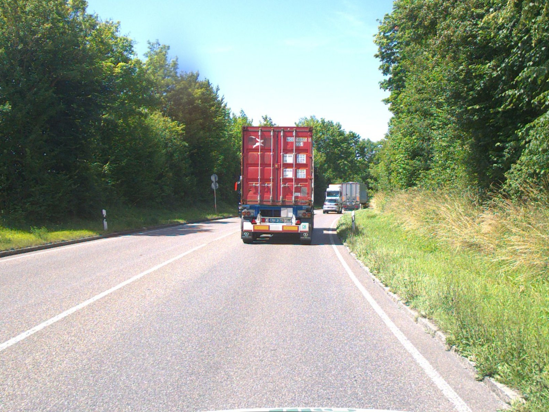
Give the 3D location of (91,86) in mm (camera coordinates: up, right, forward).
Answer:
(5672, -9081, 27616)

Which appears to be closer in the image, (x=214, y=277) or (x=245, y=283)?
(x=245, y=283)

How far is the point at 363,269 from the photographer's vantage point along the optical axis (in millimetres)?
11288

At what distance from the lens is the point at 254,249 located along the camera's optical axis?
598 inches

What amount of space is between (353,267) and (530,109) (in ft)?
21.6

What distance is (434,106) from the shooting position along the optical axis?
22520 mm

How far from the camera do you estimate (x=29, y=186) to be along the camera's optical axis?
24036mm

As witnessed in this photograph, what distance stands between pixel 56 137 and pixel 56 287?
18.9 metres

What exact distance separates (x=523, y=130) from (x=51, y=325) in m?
11.0

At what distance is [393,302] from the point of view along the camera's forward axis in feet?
26.1

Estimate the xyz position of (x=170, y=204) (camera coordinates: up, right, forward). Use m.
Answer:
(0.14, -8.08, 43.18)

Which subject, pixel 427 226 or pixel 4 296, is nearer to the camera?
pixel 4 296

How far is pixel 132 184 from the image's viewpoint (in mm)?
36691

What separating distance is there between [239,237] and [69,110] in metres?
12.3

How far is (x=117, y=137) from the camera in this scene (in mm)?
35966

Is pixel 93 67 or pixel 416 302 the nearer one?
pixel 416 302

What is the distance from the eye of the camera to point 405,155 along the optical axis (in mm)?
29195

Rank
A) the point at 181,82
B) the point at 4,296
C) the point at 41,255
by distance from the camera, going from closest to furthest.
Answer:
the point at 4,296 < the point at 41,255 < the point at 181,82

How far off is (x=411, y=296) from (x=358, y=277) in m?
2.33

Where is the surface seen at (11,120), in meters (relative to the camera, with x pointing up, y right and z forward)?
(3.27, -10.57, 22.41)

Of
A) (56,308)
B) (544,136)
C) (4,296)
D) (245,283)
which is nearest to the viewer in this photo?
(56,308)

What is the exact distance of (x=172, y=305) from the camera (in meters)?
7.57

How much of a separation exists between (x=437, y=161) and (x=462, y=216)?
28.8 feet
